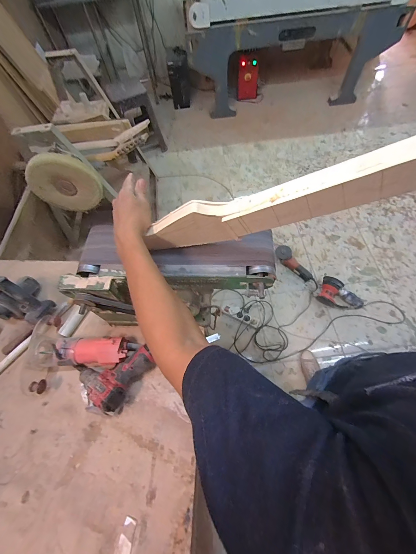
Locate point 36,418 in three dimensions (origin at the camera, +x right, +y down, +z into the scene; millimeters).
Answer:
(-433, 358, 601)

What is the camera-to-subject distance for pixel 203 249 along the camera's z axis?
48.7 cm

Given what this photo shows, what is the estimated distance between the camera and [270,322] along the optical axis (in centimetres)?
137.7

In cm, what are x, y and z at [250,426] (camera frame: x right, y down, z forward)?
(3.0, 10.7, 17.0)

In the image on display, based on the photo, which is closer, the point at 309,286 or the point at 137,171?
the point at 309,286

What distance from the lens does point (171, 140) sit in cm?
214.9

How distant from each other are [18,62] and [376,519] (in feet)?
6.770

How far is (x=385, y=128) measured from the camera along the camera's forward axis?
2.083m

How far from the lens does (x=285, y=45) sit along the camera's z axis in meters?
1.829

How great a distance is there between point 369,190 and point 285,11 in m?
2.227

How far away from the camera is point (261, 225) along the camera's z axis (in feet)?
1.238

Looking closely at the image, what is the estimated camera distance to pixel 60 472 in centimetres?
54.8

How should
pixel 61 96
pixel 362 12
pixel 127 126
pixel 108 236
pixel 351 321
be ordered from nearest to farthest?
pixel 108 236 → pixel 127 126 → pixel 351 321 → pixel 61 96 → pixel 362 12

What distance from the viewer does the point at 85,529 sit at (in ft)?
1.638

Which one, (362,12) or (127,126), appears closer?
(127,126)

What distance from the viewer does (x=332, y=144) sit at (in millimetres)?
2046

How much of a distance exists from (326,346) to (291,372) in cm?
24.7

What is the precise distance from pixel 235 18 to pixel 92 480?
255.1 centimetres

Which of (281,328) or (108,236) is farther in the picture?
(281,328)

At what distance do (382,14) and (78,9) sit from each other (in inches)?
91.90

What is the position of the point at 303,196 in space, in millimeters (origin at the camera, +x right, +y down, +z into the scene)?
(128, -107, 317)

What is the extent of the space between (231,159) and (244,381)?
2156 mm

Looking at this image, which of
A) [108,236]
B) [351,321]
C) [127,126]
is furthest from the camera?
[351,321]
